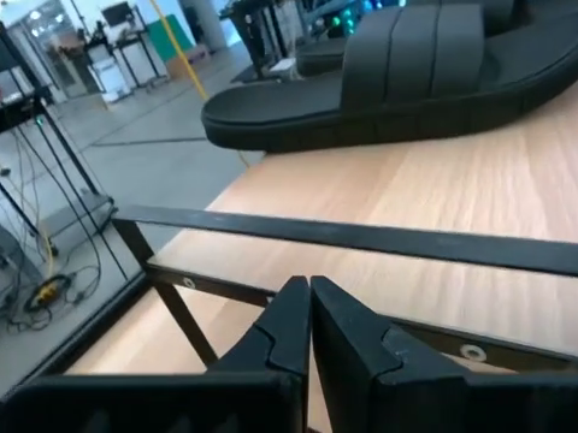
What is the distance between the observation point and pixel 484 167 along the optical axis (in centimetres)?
19.0

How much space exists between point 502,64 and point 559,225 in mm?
127

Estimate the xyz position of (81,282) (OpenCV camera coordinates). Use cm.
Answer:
(-101.4, 32.0, 184.0)

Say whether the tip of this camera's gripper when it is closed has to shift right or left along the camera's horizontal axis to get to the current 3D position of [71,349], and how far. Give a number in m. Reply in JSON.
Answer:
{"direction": "left", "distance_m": 0.204}

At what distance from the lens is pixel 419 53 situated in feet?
0.723

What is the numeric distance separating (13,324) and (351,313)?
6.914ft

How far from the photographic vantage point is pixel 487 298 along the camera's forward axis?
13.3 centimetres

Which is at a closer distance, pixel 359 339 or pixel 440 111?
pixel 359 339

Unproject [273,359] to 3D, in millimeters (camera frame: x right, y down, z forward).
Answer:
(-2, 23, 61)

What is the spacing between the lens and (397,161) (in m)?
0.219

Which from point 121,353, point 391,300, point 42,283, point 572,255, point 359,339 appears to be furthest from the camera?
point 42,283

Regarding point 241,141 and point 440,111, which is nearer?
point 440,111

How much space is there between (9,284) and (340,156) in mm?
2295

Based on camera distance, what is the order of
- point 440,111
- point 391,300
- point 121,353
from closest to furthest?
point 391,300 → point 440,111 → point 121,353

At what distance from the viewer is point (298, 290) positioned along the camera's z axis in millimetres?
94

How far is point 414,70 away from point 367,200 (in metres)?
0.084

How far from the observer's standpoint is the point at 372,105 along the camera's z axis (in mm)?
236

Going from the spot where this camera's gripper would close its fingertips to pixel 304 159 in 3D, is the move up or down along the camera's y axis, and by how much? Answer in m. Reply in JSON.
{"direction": "up", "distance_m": 0.058}

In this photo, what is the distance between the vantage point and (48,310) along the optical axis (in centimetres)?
171.2

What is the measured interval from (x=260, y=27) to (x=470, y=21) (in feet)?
15.073

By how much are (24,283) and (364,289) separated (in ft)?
7.434

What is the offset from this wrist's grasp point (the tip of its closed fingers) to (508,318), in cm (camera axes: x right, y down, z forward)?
(6.5, 1.2, 1.7)

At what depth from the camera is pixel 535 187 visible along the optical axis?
0.167 metres

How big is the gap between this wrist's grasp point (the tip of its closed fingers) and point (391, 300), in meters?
0.048

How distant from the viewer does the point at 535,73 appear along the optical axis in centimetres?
20.9

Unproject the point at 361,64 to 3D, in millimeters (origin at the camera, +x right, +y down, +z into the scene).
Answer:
(43, -90, 233)

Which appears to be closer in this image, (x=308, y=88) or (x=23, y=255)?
(x=308, y=88)
